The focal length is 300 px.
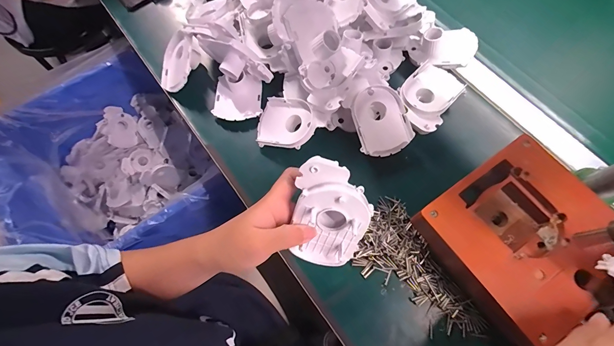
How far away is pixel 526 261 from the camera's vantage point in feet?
0.92

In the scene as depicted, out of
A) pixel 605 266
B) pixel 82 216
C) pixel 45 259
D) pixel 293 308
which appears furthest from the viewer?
pixel 82 216

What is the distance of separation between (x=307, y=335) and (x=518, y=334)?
1.058ft

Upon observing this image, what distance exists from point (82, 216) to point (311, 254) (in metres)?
0.62

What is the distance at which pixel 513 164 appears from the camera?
314 millimetres

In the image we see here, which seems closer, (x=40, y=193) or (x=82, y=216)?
(x=40, y=193)

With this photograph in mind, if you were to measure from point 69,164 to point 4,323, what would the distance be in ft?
2.31

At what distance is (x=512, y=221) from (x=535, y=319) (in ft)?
0.32

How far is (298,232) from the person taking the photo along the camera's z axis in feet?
0.85

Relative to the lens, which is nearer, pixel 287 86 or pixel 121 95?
pixel 287 86

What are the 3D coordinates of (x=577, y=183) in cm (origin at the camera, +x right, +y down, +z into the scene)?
(27.3, 1.1, 30.4)

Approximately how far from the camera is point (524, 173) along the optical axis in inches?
12.25

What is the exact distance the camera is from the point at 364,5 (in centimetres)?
38.5

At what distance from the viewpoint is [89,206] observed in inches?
30.08

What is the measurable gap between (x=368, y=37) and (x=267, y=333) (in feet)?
1.37

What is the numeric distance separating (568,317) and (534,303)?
2.6cm

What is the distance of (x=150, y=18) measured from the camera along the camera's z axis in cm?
49.6

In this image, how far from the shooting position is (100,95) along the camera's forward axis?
700mm

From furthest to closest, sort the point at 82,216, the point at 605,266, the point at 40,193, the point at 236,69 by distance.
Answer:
the point at 82,216
the point at 40,193
the point at 236,69
the point at 605,266

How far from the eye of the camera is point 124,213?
0.79 meters

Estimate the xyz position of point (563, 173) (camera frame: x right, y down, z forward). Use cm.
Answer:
(26.1, 0.0, 30.7)

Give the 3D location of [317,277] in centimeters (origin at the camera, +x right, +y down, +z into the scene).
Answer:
(1.2, 12.0, 34.7)

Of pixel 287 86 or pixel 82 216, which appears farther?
pixel 82 216
